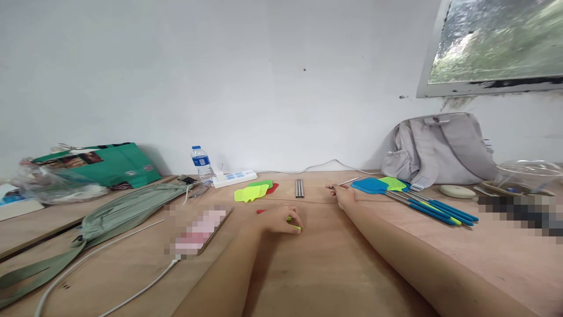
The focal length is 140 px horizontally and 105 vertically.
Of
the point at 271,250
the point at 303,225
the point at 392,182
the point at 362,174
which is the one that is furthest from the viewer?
the point at 362,174

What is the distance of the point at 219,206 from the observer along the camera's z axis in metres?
0.479

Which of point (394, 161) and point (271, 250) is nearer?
point (271, 250)

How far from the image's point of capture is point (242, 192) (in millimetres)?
551

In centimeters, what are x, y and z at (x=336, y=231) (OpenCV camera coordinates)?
(12.3, 22.9, 34.1)

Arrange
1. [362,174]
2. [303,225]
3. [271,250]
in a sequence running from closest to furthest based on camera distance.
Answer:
1. [271,250]
2. [303,225]
3. [362,174]

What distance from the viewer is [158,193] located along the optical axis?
0.524 meters

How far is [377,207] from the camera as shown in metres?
0.426

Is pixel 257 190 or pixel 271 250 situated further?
pixel 257 190

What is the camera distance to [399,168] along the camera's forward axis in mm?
569

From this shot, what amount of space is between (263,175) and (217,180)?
0.223 m

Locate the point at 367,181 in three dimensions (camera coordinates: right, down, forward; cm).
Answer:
(34.5, 12.0, 58.8)

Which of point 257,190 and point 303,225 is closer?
point 303,225

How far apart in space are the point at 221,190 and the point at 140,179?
1.483ft

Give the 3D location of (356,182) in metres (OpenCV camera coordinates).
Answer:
(0.298, 0.127, 0.587)

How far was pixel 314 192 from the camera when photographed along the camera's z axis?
0.524 meters

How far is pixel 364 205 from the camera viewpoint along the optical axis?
0.443m

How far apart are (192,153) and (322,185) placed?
589mm

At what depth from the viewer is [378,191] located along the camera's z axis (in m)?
0.510

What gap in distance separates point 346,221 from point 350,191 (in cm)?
11.0

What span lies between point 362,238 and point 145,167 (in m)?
0.975

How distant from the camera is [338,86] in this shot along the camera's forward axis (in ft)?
1.885

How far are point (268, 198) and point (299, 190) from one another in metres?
0.125
